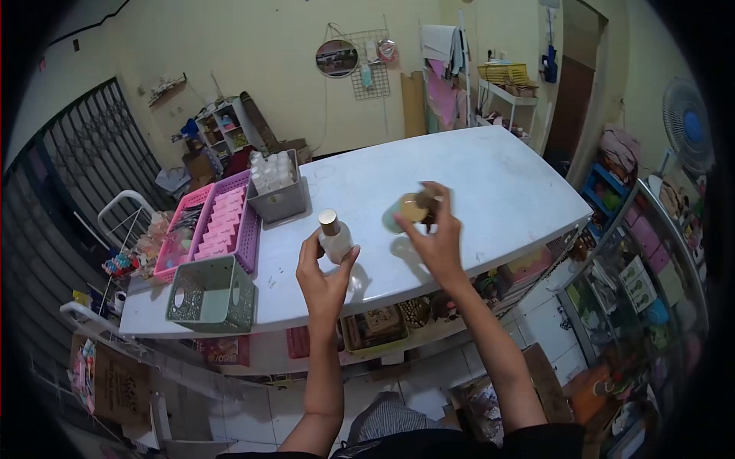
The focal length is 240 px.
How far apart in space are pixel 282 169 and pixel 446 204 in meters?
0.311

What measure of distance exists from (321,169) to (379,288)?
332mm

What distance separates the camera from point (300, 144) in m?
2.126

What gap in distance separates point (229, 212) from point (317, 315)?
0.288 m

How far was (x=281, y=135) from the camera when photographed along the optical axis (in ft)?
7.205

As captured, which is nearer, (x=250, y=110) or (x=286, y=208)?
(x=286, y=208)

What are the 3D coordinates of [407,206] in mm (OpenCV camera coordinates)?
(56, -22, 286)

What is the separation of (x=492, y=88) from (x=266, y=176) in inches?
48.52

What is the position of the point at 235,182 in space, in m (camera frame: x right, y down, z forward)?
(-0.297, -0.099, 0.492)

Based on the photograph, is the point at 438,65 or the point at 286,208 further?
the point at 438,65

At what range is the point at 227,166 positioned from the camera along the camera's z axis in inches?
81.54

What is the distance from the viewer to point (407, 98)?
77.51 inches

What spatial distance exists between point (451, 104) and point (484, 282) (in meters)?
1.302

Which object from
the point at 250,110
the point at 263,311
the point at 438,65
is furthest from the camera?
the point at 250,110

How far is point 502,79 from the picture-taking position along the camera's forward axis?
859 mm

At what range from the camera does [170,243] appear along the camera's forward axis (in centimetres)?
37.9

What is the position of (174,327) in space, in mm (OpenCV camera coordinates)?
(-342, 188, 296)

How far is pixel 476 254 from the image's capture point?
1.090 feet

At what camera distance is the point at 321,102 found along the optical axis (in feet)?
6.464

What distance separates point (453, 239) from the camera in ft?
0.847

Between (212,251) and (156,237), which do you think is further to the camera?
(156,237)

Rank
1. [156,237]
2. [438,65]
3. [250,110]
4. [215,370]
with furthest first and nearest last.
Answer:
1. [250,110]
2. [438,65]
3. [215,370]
4. [156,237]

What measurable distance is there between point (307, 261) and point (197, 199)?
1.419 ft
